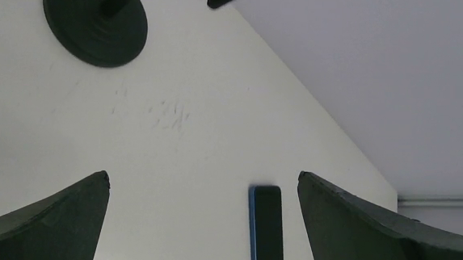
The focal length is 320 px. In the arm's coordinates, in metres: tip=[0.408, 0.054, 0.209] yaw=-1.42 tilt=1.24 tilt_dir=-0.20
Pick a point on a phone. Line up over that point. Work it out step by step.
Phone: at (266, 226)
Spot straight below the gripper: (51, 193)
Error right in the picture ≈ 0.311 m
Error up in the picture ≈ -0.040 m
Picture right, in the arm's axes = (cos(yaw), sin(yaw)) = (cos(-1.42), sin(-1.42)) = (0.150, -0.989)
Picture up, in the arm's axes = (-sin(yaw), cos(yaw)) = (0.989, 0.150)
Move = error right × picture right + error up × picture up = 0.311 × (0.150, -0.989) + (-0.040) × (0.989, 0.150) = (0.007, -0.314) m
Target = tip + move = (0.408, 0.054) + (0.007, -0.314) = (0.415, -0.260) m
Length of the move = √(0.007² + (-0.314)²) = 0.314 m
Lined up to begin with (within 0.02 m)? 0.314 ≥ 0.02, so no
